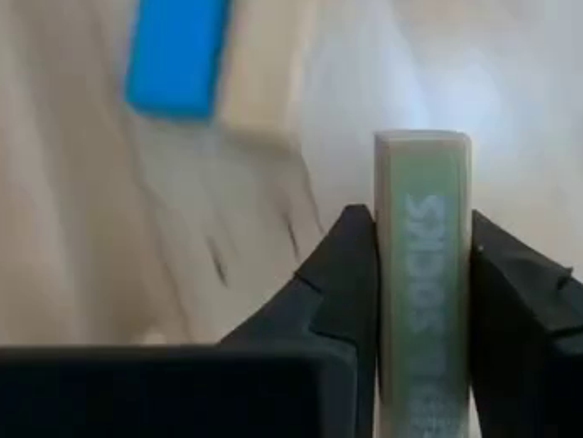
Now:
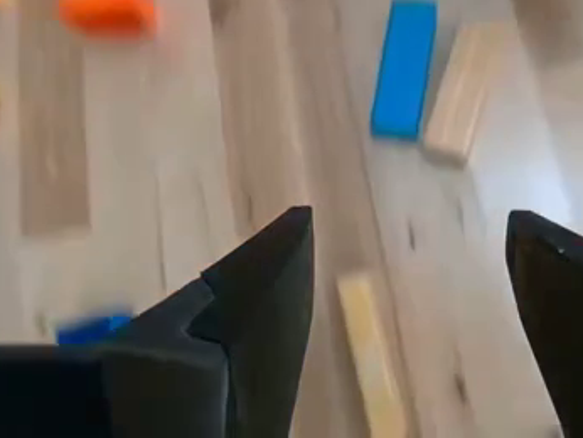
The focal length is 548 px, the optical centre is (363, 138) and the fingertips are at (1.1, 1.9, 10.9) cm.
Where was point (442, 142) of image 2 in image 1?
[250, 120]
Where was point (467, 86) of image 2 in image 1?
[281, 30]
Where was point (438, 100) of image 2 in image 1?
[240, 50]
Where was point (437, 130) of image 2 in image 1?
[241, 100]
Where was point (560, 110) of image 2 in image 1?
[428, 40]
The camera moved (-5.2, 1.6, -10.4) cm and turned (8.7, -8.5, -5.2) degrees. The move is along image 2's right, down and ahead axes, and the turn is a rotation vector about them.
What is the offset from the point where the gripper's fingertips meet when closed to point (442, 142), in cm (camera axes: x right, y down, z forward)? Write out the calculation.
Same point in image 1: (250, 120)
Lens distortion: small
With the camera's turn undone = (250, 120) rotated by (-8.7, 8.5, 5.2) degrees = (331, 197)
Shift in x = 331 − 442 = -111 px
Pixels from centre = 331 − 363 = -32 px
Depth = (focal length × move right − pixels from centre × move ahead) ÷ shift = (548 × (-5.2) − (-32) × (-10.4)) ÷ (-111) = (-2849.6 − 332.8) ÷ (-111) = -3182.4 ÷ (-111) = 28.7 cm
Right of the camera = (x − centre x) × depth ÷ focal length = (442 − 363) × 28.7 ÷ 548 = 4.1 cm
Down from the camera = (y − centre y) × depth ÷ focal length = (142 − 138) × 28.7 ÷ 548 = 0.2 cm
Offset = (right, down, depth) − fingertips = (4.1, 0.2, 28.7) − (1.1, 1.9, 10.9) = (3.0, -1.7, 17.8) cm
Between the fingers? no
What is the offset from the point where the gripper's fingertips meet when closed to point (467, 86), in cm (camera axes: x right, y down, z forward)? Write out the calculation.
Same point in image 1: (281, 30)
Lens distortion: small
With the camera's turn undone = (281, 30) rotated by (-8.7, 8.5, 5.2) degrees = (370, 112)
Shift in x = 370 − 467 = -97 px
Pixels from centre = 370 − 363 = 7 px
Depth = (focal length × move right − pixels from centre × move ahead) ÷ shift = (548 × (-5.2) − 7 × (-10.4)) ÷ (-97) = (-2849.6 − (-72.8)) ÷ (-97) = -2776.8 ÷ (-97) = 28.6 cm
Right of the camera = (x − centre x) × depth ÷ focal length = (467 − 363) × 28.6 ÷ 548 = 5.4 cm
Down from the camera = (y − centre y) × depth ÷ focal length = (86 − 138) × 28.6 ÷ 548 = -2.7 cm
Offset = (right, down, depth) − fingertips = (5.4, -2.7, 28.6) − (1.1, 1.9, 10.9) = (4.3, -4.6, 17.7) cm
Between the fingers? no
